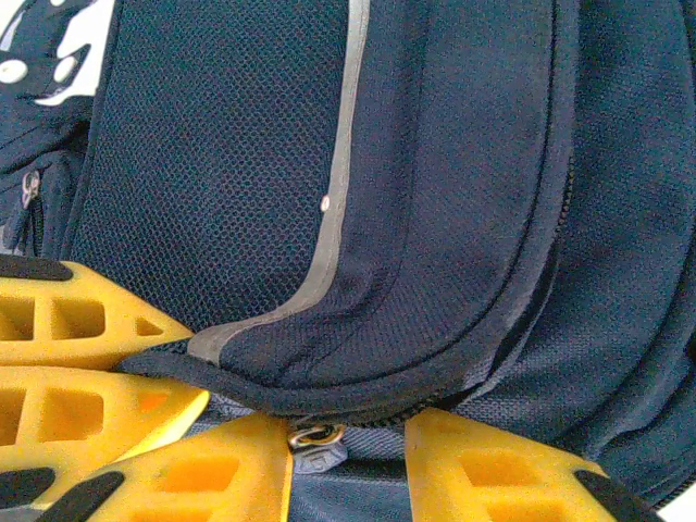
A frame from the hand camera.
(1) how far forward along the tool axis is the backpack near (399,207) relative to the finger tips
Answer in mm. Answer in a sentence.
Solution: The forward distance from the fingertips along the tool axis to the backpack near (399,207) is 29mm.
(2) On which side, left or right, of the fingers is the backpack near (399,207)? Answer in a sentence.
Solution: To bring the tool in line with the backpack near (399,207), nudge it right.
